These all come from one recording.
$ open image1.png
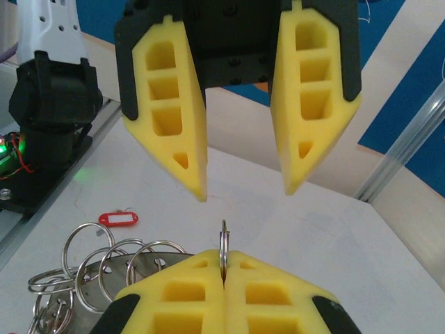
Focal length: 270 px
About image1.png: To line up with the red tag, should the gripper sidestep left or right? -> left
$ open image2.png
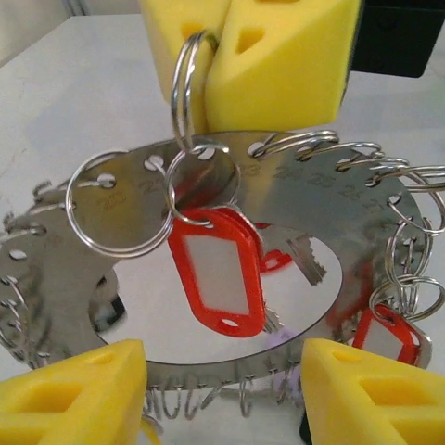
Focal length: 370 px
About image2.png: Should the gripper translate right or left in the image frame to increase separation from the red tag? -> left
